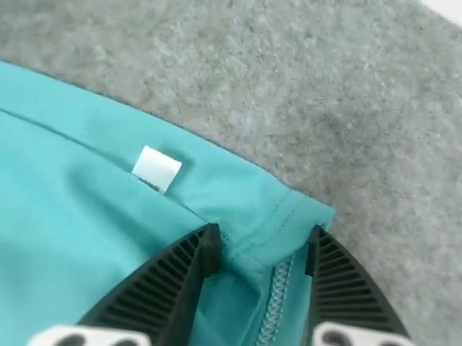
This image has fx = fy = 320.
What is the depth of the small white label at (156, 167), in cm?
12.2
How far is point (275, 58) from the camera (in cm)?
15.0
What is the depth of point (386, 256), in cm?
14.8
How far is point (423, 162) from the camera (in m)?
0.16
